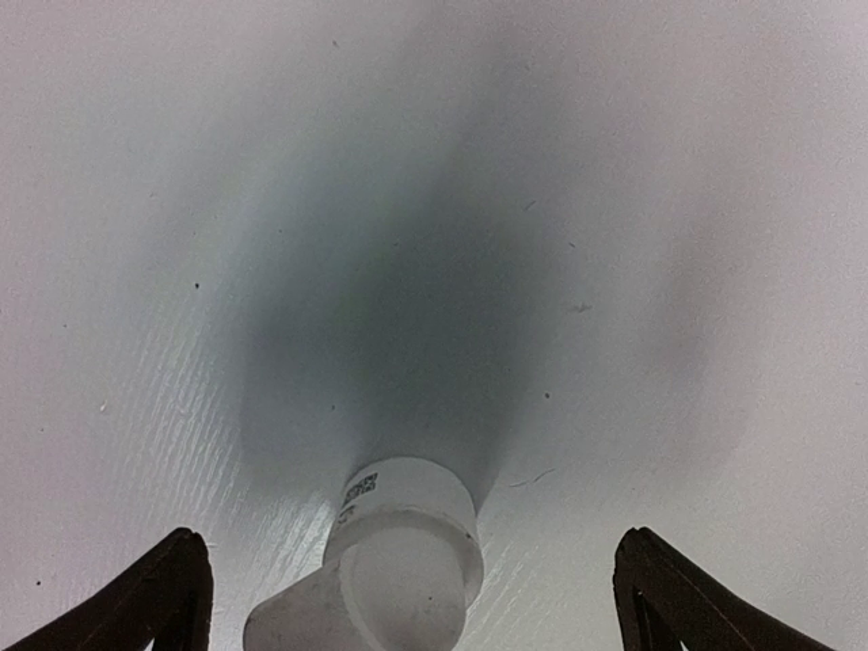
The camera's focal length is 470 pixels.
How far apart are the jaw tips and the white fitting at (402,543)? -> About 13mm from the white fitting at (402,543).
